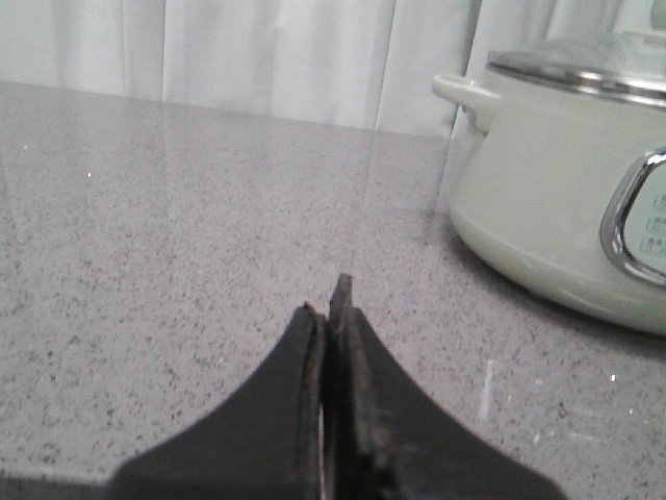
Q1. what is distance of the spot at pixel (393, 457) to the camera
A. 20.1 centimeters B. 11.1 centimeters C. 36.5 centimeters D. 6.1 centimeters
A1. D. 6.1 centimeters

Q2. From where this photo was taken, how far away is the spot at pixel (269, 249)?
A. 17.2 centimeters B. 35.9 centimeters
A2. B. 35.9 centimeters

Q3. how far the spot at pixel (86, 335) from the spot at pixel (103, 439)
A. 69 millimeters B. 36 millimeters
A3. A. 69 millimeters

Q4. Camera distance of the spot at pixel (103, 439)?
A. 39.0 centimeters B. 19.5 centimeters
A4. B. 19.5 centimeters

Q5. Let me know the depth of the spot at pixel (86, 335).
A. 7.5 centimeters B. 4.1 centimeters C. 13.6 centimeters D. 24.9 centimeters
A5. D. 24.9 centimeters

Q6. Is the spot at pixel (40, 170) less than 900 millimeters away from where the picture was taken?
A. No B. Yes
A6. B. Yes

